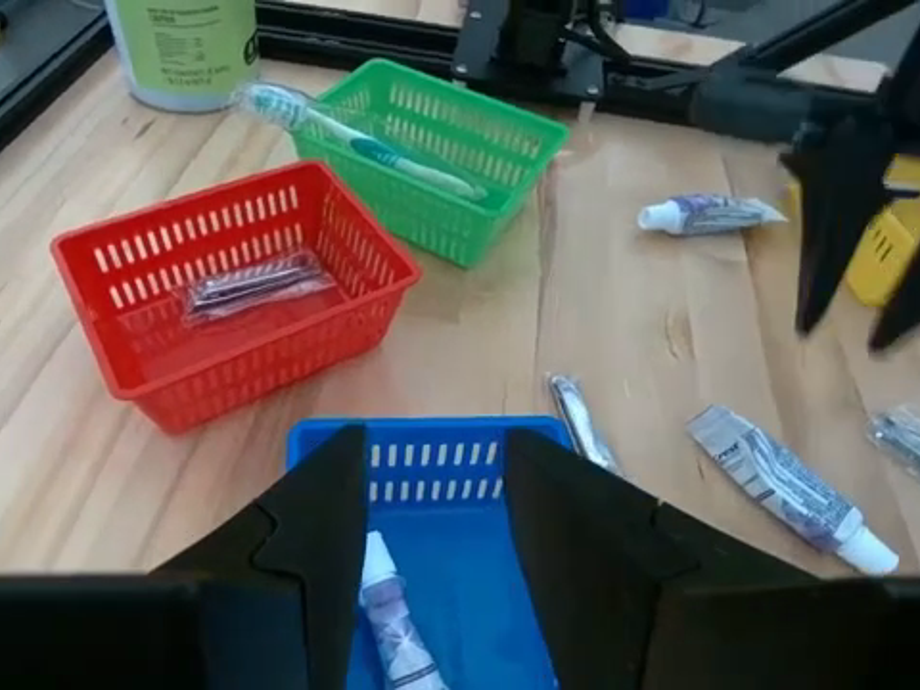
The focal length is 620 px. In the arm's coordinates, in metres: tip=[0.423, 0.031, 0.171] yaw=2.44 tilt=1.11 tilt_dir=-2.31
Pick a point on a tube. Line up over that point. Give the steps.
Tube: pixel (388, 604)
Where the gripper would land: below the picture
Gap right in the picture ~ 0.000 m
Gap up in the picture ~ 0.029 m
Picture right, in the arm's axes = (cos(yaw), sin(yaw)) = (cos(2.44), sin(2.44)) = (-0.764, 0.645)
Picture up, in the arm's axes = (-sin(yaw), cos(yaw)) = (-0.645, -0.764)
Move = gap right * picture right + gap up * picture up = 0.000 * (-0.764, 0.645) + 0.029 * (-0.645, -0.764) = (-0.019, -0.022) m
Goal = tip + move = (0.423, 0.031) + (-0.019, -0.022) = (0.404, 0.009) m
Distance to move = sqrt((-0.019)**2 + (-0.022)**2) = 0.029 m
Already lined up (within 0.02 m)? 0.029 >= 0.02, so no
